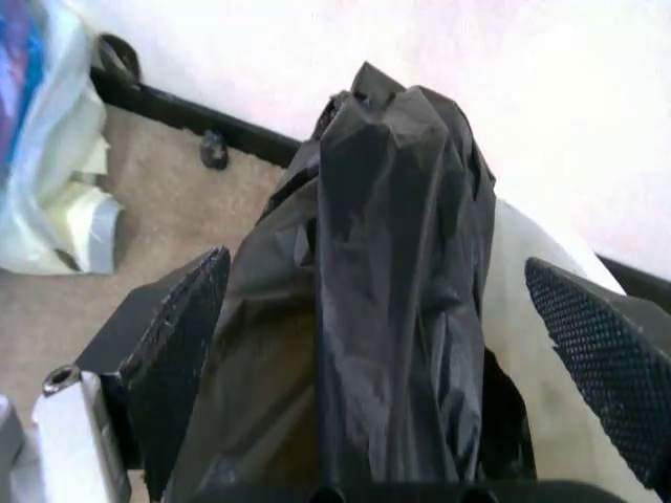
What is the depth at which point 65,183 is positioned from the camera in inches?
17.77

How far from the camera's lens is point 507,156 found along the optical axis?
1.414ft

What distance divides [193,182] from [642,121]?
585 mm

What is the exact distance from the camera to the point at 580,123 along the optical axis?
0.374 metres

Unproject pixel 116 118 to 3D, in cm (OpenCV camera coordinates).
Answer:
(-37.4, -17.7, 58.8)

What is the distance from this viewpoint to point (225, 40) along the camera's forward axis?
45.7 centimetres

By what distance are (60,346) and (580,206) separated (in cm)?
69.4

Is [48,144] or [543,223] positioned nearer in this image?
[543,223]

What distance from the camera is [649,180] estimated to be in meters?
0.390

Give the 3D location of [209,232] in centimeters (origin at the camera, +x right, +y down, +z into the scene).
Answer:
(-18.6, -2.5, 51.8)

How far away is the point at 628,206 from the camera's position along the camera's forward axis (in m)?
0.419

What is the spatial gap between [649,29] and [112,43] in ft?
2.203

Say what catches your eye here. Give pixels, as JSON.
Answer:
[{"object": "bag", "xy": [398, 274]}]

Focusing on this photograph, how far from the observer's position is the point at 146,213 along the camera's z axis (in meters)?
0.524

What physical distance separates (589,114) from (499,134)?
0.294 feet

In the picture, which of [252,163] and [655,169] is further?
[252,163]

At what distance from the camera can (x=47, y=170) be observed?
436mm

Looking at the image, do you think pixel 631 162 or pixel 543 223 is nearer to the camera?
pixel 543 223
